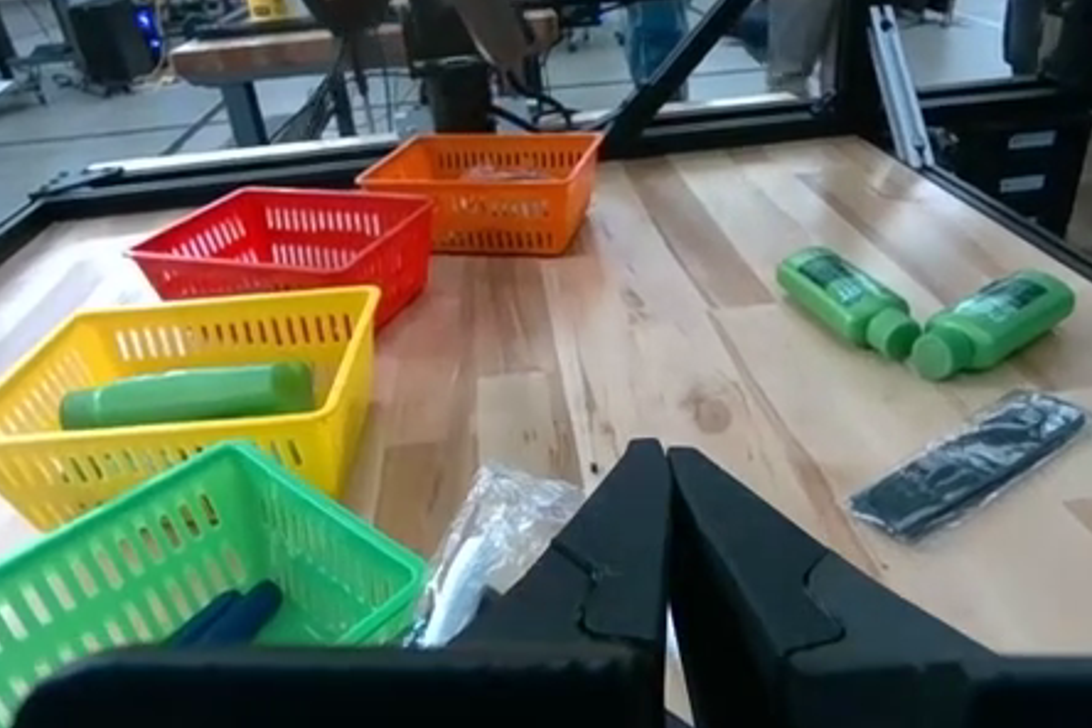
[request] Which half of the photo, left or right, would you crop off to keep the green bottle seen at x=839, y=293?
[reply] left
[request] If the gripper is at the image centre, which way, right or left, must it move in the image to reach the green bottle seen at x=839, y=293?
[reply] right
